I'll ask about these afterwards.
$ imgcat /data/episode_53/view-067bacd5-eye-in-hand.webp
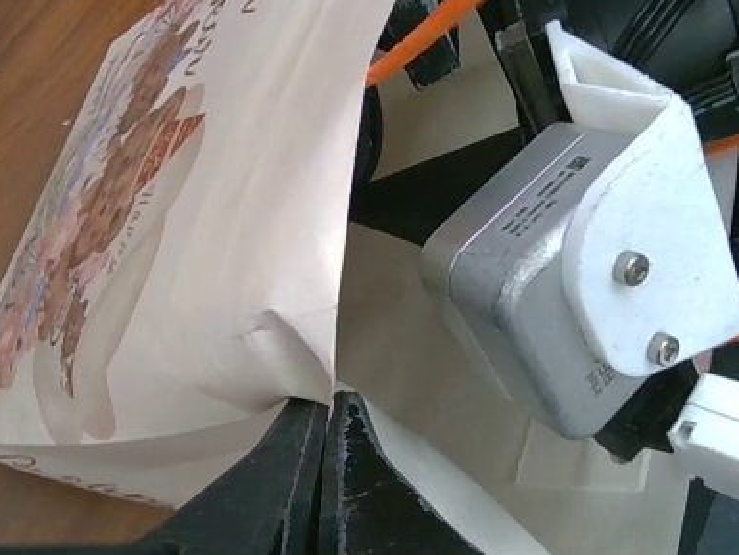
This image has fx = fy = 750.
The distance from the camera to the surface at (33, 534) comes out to 14.0 in.
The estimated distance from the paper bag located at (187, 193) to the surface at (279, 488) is 3.8 in.
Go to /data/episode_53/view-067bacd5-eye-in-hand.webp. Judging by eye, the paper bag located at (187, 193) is 6.7 in from the camera.
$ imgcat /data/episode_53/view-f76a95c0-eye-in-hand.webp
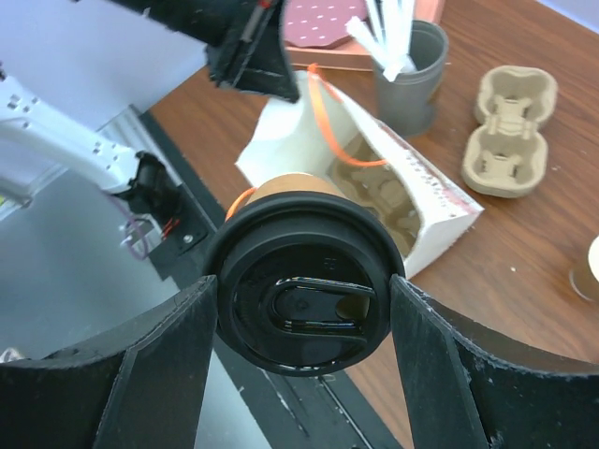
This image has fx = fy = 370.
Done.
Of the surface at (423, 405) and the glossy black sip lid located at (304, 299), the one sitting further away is the glossy black sip lid located at (304, 299).
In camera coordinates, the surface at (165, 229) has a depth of 26.8 in.
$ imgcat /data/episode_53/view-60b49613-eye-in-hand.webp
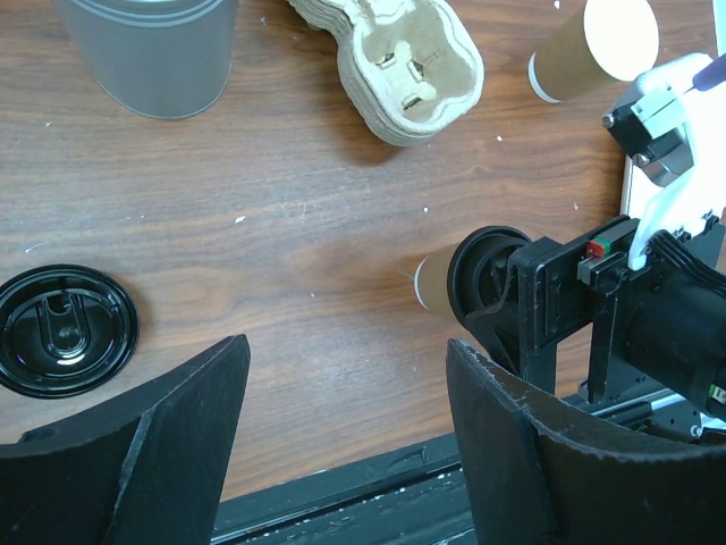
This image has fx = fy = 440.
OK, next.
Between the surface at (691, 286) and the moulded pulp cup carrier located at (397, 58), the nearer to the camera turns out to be the surface at (691, 286).
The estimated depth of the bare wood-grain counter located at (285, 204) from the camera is 15.1 in.
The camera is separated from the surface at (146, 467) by 3.2 in.
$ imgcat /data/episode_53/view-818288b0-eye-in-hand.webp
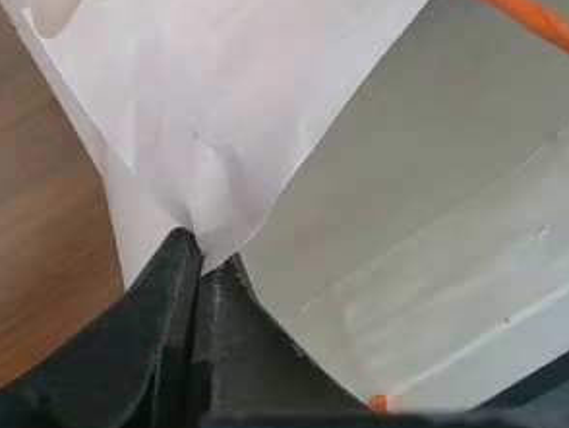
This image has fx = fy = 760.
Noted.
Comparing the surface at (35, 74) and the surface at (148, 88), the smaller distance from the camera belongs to the surface at (148, 88).
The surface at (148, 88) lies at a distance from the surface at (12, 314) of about 11.7 in.
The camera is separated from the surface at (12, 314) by 15.9 in.
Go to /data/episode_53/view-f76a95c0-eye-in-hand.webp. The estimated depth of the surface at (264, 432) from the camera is 21.1 in.
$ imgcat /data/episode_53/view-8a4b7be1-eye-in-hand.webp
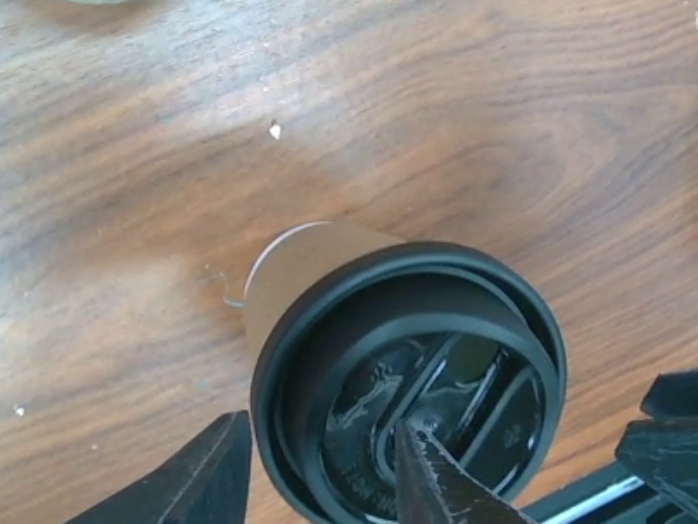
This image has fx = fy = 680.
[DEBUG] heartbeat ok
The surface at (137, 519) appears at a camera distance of 3.4 in.
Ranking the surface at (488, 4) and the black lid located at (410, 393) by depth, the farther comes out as the surface at (488, 4).
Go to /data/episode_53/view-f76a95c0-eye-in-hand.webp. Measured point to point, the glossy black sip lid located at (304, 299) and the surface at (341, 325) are 0.8 in apart.
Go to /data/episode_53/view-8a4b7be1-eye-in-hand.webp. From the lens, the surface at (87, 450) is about 10.0 in away.
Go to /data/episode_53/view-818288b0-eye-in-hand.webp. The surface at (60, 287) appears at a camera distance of 15.9 in.
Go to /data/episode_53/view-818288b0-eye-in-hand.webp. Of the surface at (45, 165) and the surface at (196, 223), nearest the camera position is the surface at (196, 223).
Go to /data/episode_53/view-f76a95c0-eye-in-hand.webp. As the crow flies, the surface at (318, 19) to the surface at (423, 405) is 31.9 in.
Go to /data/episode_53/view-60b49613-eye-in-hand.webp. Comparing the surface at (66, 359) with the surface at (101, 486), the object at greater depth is the surface at (66, 359).
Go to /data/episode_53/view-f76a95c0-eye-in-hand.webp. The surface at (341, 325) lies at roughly 6.0 in from the camera.
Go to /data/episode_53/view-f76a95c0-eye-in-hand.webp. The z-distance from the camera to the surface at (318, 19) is 29.5 in.
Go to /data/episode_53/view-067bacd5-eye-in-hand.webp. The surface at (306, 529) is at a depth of 3.3 in.
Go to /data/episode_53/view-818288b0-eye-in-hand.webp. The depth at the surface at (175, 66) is 5.6 in.
